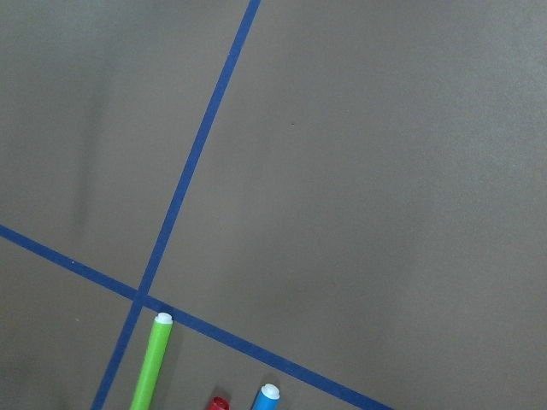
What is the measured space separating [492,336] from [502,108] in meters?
0.172

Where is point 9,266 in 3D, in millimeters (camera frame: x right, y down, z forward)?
(-251, 60, 373)

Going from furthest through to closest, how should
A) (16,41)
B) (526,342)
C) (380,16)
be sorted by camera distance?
(16,41), (380,16), (526,342)

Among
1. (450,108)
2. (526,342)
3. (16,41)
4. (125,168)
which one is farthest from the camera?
(16,41)

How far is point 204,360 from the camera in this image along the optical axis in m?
0.324

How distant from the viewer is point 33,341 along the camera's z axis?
35.8 centimetres

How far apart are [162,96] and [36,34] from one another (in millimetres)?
166

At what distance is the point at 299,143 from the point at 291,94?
0.147 feet

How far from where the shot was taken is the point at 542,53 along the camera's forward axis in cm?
30.3

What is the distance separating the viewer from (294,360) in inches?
12.18

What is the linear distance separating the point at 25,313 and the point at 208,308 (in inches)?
7.07

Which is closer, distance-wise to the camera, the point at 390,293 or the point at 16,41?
the point at 390,293

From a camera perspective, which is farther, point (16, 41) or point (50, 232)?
point (16, 41)

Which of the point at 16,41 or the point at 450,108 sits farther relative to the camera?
the point at 16,41

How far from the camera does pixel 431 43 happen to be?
32.1 cm

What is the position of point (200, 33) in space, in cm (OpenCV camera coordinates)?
(-6.8, -15.8, 36.5)

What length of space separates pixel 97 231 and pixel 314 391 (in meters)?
0.233

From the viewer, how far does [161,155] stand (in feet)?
1.170

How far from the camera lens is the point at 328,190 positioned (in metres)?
0.322

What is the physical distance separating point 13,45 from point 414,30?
1.305 ft

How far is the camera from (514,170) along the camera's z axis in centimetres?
29.6

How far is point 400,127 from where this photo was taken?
12.47 inches

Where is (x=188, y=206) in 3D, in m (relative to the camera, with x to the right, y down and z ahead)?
(-0.075, 0.002, 0.345)
